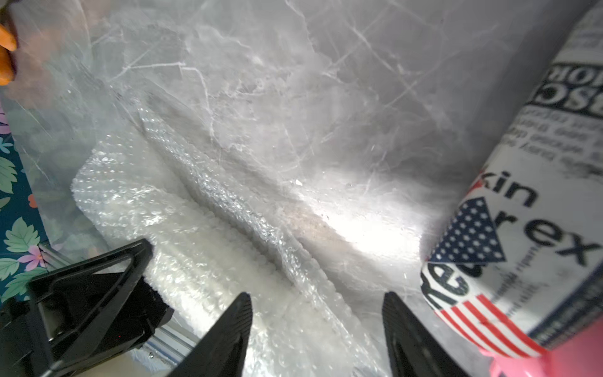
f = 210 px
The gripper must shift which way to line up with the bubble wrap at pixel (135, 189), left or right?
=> left
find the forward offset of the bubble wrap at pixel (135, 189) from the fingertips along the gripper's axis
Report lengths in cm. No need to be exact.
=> 10 cm
